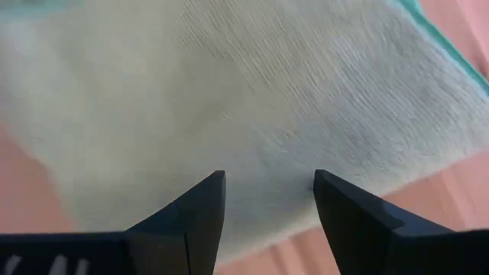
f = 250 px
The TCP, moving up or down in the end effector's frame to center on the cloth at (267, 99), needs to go 2.6 centimetres up.
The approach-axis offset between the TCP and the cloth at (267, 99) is 4.8 centimetres.
